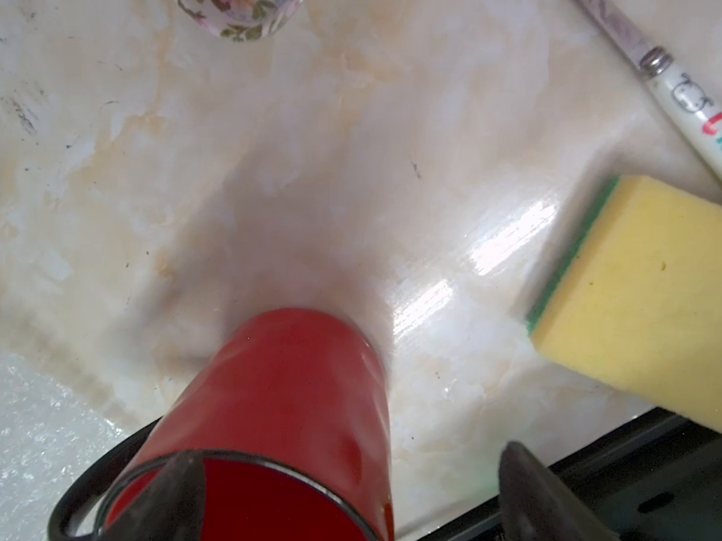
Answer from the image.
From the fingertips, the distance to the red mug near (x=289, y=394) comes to 4.2 centimetres.
